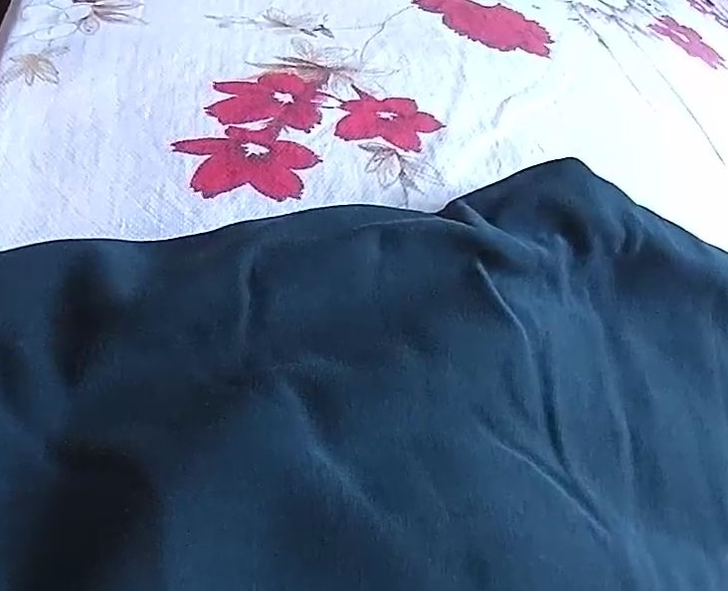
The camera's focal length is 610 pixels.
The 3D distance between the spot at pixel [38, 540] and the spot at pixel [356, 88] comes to 10 inches.
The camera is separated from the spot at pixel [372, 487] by 6 inches.
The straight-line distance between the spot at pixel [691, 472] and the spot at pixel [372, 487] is 5 inches.
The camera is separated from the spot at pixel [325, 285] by 8 inches.
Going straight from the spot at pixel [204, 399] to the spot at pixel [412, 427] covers 2 inches.
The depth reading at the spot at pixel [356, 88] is 12 inches.
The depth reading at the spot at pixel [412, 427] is 7 inches.
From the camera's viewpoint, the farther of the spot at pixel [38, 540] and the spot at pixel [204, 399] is the spot at pixel [204, 399].
